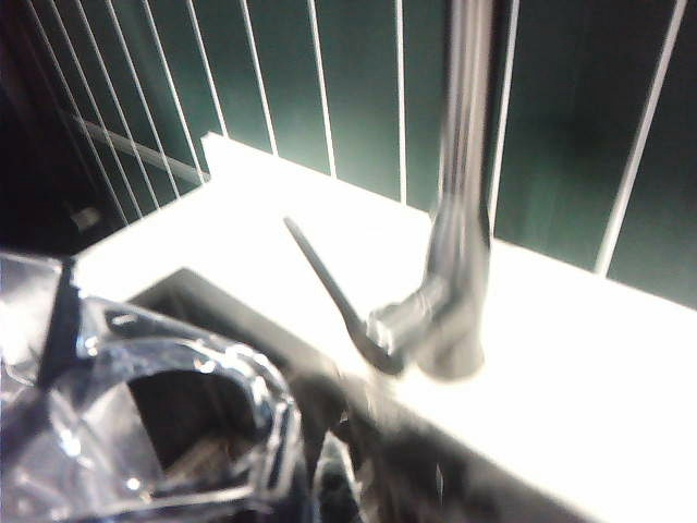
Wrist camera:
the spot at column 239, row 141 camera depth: 52.5 centimeters
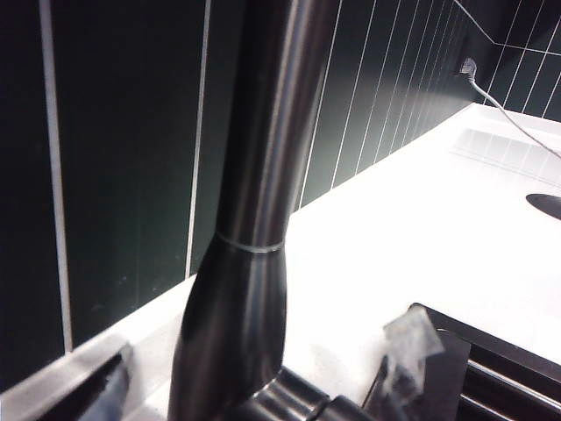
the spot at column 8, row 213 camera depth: 12.9 centimeters
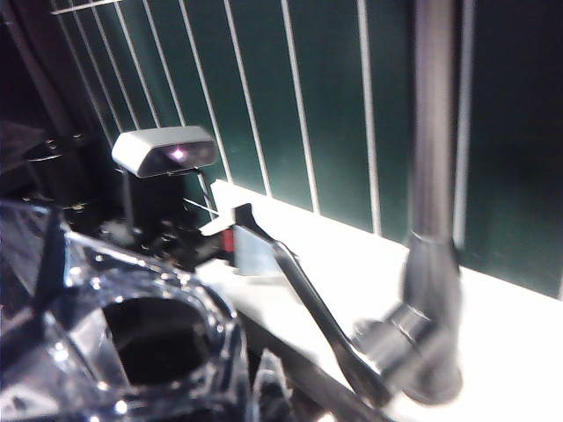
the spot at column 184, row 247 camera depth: 31.2 centimeters
